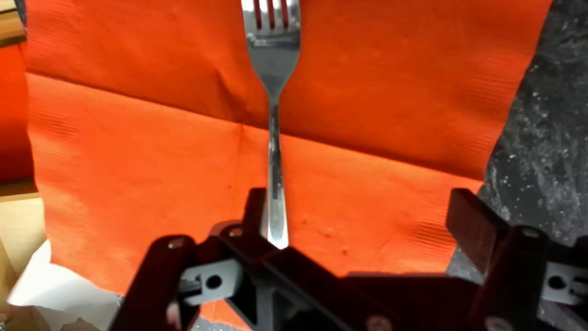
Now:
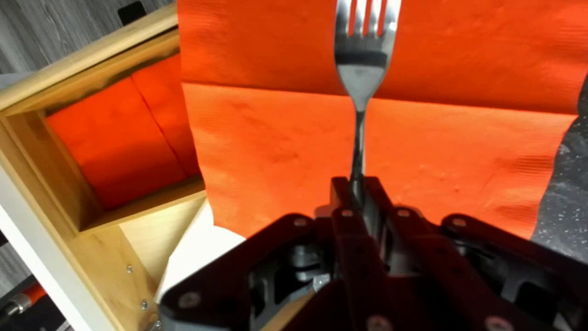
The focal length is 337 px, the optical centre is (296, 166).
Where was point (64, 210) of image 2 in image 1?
out of view
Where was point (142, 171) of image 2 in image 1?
[16, 151]
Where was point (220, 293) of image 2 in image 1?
on the gripper
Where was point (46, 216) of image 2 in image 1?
out of view
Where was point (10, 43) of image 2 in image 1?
out of view
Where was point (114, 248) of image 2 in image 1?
out of view
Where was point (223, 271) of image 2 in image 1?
on the gripper
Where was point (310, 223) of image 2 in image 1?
on the gripper
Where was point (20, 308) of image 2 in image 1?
out of view
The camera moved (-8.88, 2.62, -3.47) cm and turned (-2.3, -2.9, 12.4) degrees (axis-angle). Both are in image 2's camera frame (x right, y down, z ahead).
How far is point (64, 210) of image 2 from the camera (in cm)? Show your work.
Match in image 1: out of view, so can't triangulate
Estimated depth: about 37.8 cm
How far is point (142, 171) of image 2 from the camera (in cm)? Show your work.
Match in image 1: (16, 151)
Lens distortion: small
Without the rotation = (16, 151) rotated by (2.3, 2.9, -12.4) degrees = (46, 195)
Parallax in x = 46 - 142 = -96 px
Pixels from centre = 46 - 296 = -250 px
Depth = (focal length * move right - pixels from centre * move ahead) / parallax = (337 * (-8.88) - (-250) * (-3.47)) / (-96) = (-2992.56 - 867.5) / (-96) = -3860.06 / (-96) = 40.2 cm
